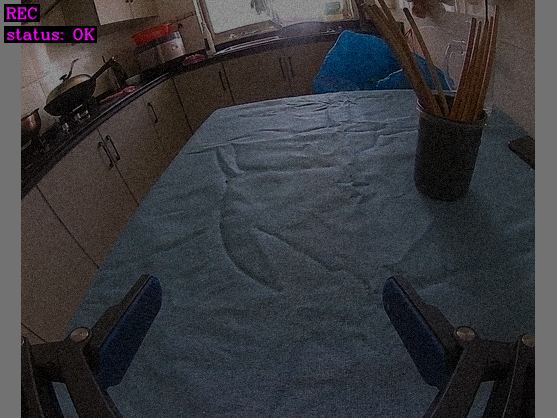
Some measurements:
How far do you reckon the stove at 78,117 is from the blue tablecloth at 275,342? Roughly 126.1cm.
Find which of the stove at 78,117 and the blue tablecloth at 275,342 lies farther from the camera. The stove.
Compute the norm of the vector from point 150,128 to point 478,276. Roughly 147.0cm.
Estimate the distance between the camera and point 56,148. Roughly 70.9cm.
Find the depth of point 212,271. Roughly 25.0cm.
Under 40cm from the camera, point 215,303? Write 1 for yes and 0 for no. 1
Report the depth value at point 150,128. Roughly 125.7cm.
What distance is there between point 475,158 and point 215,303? Roughly 30.7cm.
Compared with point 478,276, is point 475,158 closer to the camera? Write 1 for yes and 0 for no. 0
